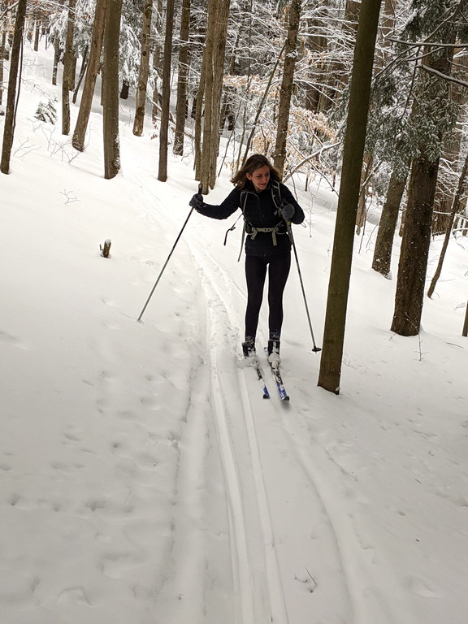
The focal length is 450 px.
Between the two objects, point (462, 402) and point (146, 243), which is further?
point (146, 243)

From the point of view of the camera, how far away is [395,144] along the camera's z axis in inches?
269

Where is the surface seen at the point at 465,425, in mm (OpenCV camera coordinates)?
(2836, 1386, 5559)

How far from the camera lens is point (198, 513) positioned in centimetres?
298

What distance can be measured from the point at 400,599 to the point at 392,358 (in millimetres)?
5115

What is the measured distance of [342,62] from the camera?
15.1m

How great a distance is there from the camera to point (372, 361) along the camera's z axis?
277 inches

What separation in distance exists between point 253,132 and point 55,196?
10376mm

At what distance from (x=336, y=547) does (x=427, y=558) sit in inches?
24.2

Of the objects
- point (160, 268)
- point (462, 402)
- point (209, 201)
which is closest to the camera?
point (462, 402)

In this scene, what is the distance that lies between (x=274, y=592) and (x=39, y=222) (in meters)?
6.34

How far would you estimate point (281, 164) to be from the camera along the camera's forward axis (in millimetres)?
12625

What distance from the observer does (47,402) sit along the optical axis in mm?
3426

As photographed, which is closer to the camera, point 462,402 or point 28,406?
point 28,406

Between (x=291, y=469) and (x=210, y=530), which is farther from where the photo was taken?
(x=291, y=469)

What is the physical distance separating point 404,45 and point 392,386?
4.74 meters

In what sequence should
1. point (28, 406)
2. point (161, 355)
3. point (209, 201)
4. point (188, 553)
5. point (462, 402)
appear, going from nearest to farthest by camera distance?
point (188, 553) < point (28, 406) < point (161, 355) < point (462, 402) < point (209, 201)

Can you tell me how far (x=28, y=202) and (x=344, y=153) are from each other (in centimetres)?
560

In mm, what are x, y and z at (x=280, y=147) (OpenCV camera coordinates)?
(1273, -4484, 12391)

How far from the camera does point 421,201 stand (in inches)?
306

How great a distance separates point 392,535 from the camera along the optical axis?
3.10 m

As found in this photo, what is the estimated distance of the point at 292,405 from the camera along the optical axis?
4691mm

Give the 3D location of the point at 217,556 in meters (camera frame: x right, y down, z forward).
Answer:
(-0.10, 1.44, 2.68)
